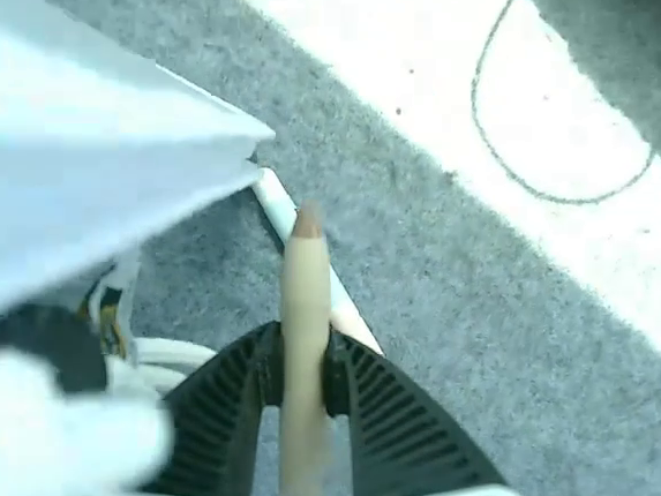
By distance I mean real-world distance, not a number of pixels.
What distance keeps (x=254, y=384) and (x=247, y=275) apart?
0.353 feet

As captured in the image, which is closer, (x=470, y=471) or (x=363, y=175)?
(x=470, y=471)

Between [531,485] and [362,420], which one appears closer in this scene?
[362,420]

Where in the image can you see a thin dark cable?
(512,175)

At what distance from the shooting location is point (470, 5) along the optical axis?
0.774ft

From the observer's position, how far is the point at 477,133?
0.23m

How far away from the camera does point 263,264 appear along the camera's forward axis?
0.701ft

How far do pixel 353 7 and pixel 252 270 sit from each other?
12.4 cm

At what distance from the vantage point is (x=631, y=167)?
239 mm

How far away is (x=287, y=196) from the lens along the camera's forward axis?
210mm

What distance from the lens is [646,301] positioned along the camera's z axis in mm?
233

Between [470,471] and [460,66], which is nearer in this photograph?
[470,471]

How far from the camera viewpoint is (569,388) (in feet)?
0.74

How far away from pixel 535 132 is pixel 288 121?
0.11 metres

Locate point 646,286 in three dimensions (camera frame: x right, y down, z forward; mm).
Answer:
(142, 17, 234)

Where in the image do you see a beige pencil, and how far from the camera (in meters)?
(305, 301), 0.116 meters

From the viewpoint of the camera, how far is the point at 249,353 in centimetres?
11.7

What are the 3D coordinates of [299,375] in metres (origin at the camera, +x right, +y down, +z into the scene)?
(-0.007, 0.029, 0.120)

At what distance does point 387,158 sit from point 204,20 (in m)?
0.10
